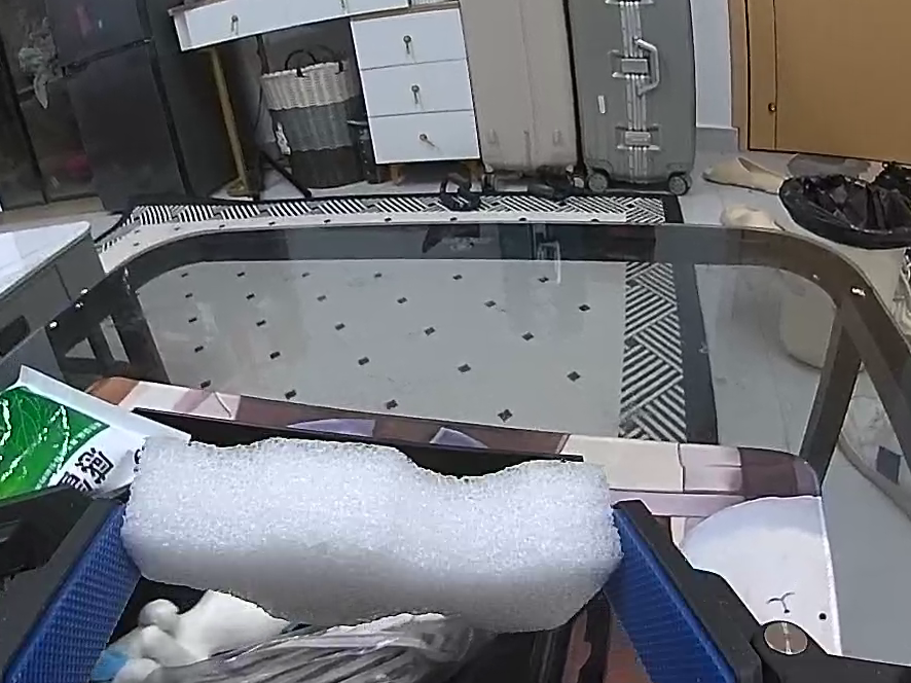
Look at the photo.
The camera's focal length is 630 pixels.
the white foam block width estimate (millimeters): 32
